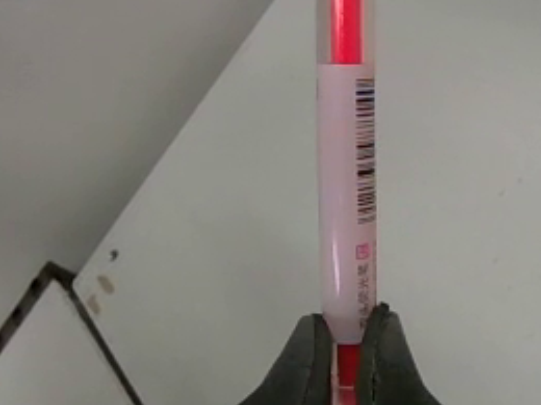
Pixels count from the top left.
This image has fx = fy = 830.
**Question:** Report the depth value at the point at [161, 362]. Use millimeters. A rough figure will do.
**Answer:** 574 mm

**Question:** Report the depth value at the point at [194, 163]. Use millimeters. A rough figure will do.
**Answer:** 660 mm

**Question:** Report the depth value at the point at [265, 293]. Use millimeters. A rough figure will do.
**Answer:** 527 mm

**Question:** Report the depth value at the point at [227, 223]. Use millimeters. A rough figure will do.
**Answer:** 591 mm

